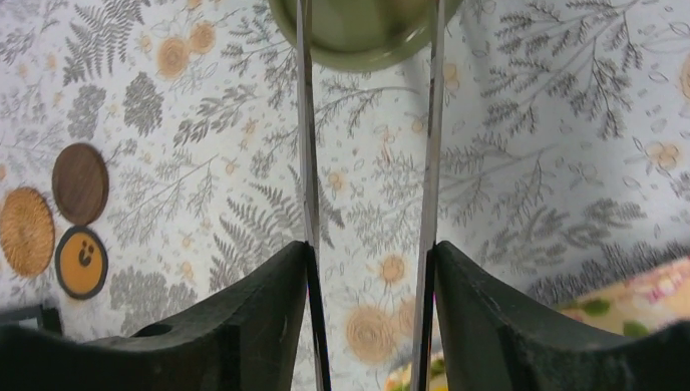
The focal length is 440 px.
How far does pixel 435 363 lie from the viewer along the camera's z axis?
0.965 feet

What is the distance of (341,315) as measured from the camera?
13.51 inches

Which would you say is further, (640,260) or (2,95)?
(2,95)

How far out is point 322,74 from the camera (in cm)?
34.5

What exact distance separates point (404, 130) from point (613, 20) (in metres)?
0.146

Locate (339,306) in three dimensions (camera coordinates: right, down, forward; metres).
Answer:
(-0.004, 0.088, 0.344)

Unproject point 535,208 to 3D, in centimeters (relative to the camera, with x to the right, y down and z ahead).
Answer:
(12.3, 0.8, 27.3)

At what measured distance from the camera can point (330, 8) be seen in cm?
32.8

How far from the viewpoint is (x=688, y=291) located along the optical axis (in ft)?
0.761

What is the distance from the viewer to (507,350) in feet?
0.213

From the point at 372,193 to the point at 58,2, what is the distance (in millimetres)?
441

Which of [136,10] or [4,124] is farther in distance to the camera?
[4,124]

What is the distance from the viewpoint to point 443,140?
0.985 ft

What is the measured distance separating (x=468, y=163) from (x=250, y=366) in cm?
24.0

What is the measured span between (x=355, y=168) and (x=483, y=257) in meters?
0.115

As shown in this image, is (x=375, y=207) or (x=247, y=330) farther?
(x=375, y=207)

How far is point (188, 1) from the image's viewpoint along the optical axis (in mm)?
410

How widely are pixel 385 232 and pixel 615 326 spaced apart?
0.160m

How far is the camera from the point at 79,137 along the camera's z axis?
1.614ft

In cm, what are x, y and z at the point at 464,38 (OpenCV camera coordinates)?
(8.2, -10.7, 29.2)

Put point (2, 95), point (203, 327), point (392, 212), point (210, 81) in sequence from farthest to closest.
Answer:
point (2, 95), point (210, 81), point (392, 212), point (203, 327)

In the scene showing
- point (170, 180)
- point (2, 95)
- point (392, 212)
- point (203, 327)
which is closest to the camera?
point (203, 327)

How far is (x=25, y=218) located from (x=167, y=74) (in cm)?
27.7
